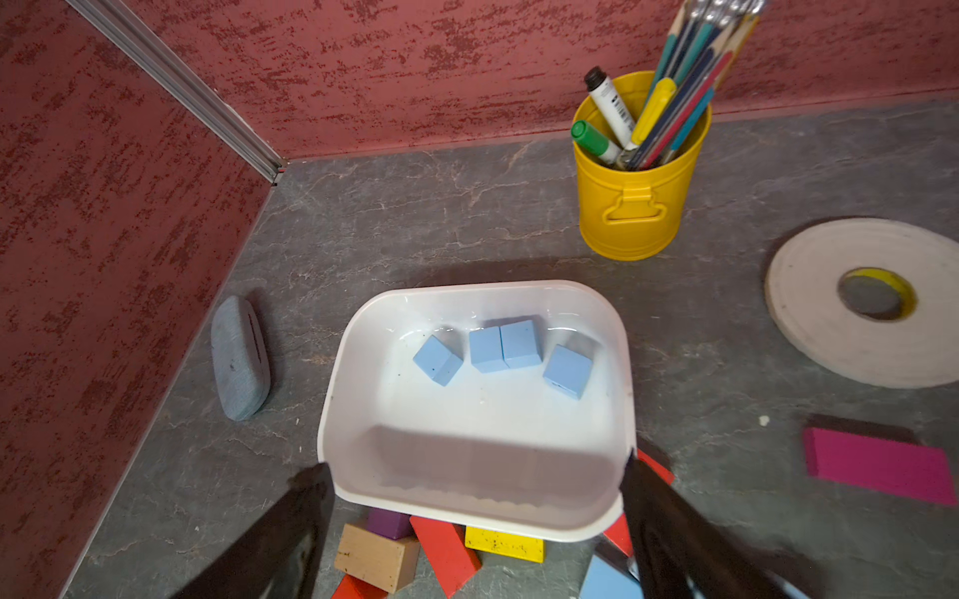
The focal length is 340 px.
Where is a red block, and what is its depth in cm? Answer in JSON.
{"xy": [454, 562], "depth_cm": 25.6}
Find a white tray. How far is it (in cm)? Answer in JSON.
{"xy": [484, 452], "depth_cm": 29.2}
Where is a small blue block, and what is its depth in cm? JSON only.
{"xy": [434, 358], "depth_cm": 31.2}
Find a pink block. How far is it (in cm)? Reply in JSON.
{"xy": [830, 448], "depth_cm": 21.4}
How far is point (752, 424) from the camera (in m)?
0.243
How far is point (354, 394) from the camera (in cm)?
31.7
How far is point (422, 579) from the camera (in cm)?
27.2
